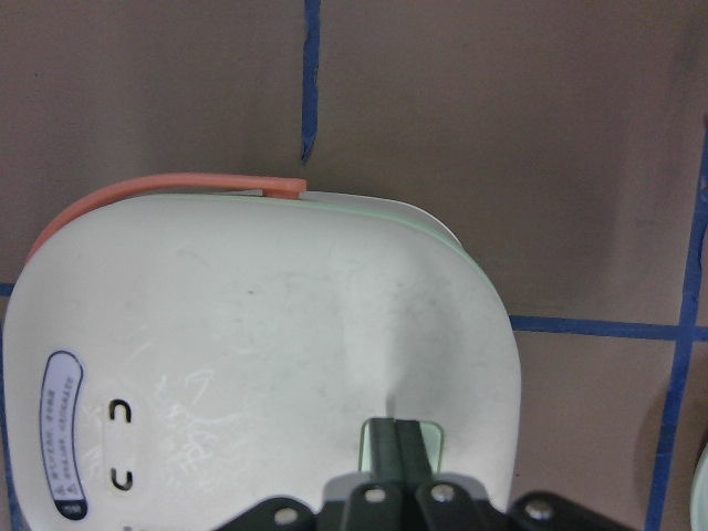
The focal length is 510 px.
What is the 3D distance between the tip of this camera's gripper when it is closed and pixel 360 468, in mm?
13

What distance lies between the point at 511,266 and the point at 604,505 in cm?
18.2

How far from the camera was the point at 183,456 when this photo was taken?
0.554 ft

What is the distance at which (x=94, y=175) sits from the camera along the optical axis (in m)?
0.354

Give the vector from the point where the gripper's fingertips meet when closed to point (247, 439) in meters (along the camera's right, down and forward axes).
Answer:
(-0.047, -0.003, 0.005)

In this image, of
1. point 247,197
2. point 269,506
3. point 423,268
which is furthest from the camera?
point 247,197

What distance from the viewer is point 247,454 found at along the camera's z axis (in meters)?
0.166

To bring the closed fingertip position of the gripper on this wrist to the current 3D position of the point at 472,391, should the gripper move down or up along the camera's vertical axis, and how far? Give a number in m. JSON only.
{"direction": "up", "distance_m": 0.020}

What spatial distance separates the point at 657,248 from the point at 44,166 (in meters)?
0.412

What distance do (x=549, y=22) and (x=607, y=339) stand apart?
20.0cm

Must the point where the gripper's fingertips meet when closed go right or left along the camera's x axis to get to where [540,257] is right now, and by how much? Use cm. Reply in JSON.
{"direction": "right", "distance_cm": 10.4}

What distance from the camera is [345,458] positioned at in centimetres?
16.3

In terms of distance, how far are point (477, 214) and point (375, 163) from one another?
0.073 meters

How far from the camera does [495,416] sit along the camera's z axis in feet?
0.528

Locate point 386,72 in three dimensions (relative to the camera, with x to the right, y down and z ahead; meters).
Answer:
(0.016, -0.118, 0.317)

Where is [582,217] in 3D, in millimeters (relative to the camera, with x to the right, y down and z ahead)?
(138, -28, 319)

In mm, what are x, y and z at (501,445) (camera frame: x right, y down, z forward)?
(45, 59, 164)

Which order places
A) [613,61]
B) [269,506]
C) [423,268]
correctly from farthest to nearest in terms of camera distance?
[613,61]
[423,268]
[269,506]

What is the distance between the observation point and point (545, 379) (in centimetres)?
34.1

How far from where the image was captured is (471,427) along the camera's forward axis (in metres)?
0.160

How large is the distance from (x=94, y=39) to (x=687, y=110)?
37.4 centimetres

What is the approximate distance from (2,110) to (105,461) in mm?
298

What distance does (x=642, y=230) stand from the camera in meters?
0.316

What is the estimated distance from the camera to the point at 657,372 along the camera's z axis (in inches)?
13.03

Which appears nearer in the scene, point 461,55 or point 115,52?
point 461,55

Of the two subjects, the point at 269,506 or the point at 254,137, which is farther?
the point at 254,137

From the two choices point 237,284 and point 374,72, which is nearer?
point 237,284
